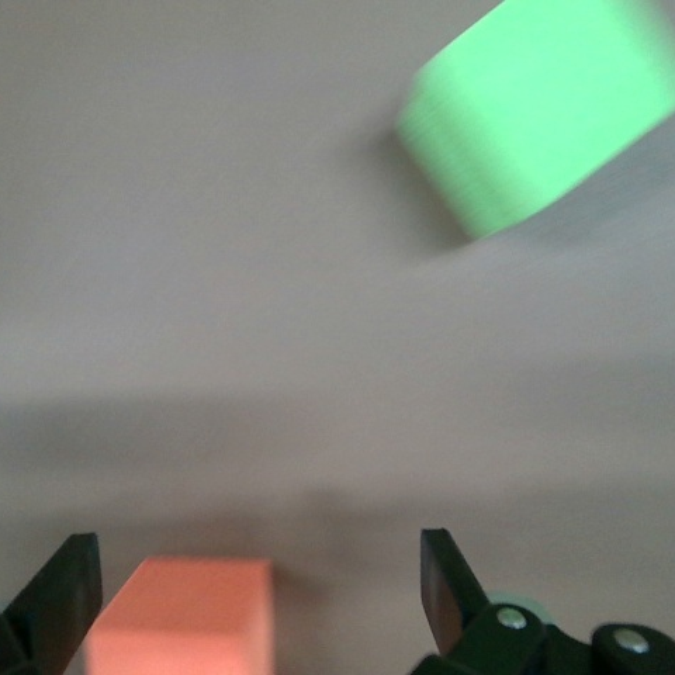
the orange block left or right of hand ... Left
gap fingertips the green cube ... 169 millimetres
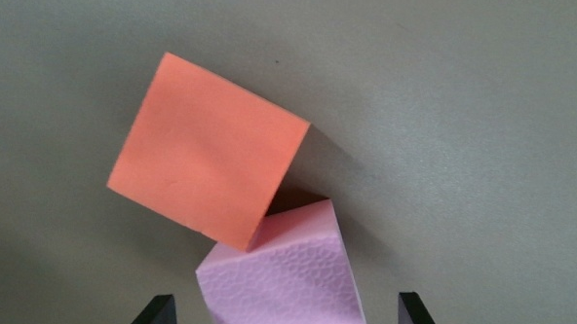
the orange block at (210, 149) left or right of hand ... Left
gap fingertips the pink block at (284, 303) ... 17 millimetres
